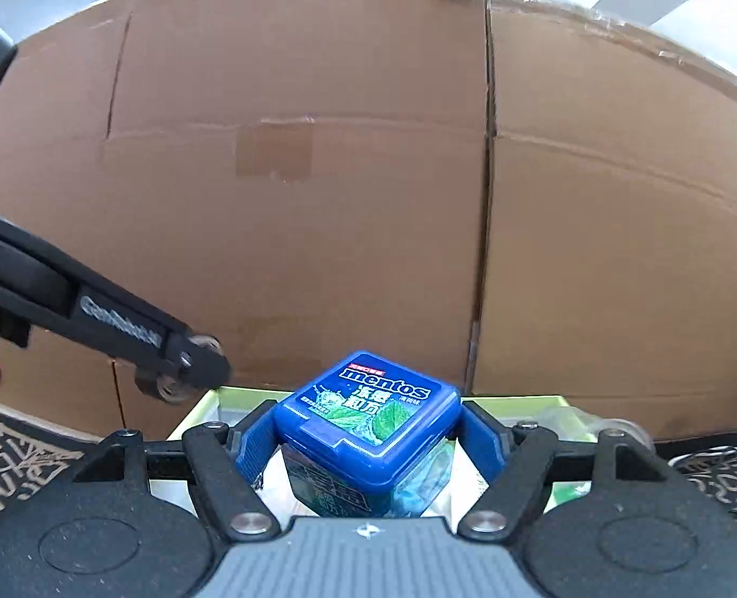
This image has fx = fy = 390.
Query: Q: distance between pixel x=483, y=285 and pixel x=311, y=207?
[A] 32.9 centimeters
[B] 15.2 centimeters
Result: [B] 15.2 centimeters
Query: Does pixel x=202, y=110 lie beyond 60 centimeters of the camera?
[A] Yes
[B] No
Result: [B] No
Query: distance from camera to pixel x=542, y=399?
[A] 42.7 centimeters
[B] 63.7 centimeters
[C] 28.6 centimeters
Result: [C] 28.6 centimeters
Query: Between pixel x=202, y=110 and pixel x=483, y=307, how far is it?
[A] 29.3 centimeters
[B] 43.6 centimeters
Result: [A] 29.3 centimeters
Query: How far away from the viewer does pixel x=272, y=77 sit?
[A] 29.0 centimeters
[B] 49.0 centimeters
Result: [A] 29.0 centimeters
Query: what depth is pixel x=311, y=207 at
[A] 31.0 centimeters
[B] 19.5 centimeters
Result: [A] 31.0 centimeters
Query: Less than 50 centimeters from the camera: is that where pixel x=483, y=285 is?
[A] No
[B] Yes
Result: [B] Yes
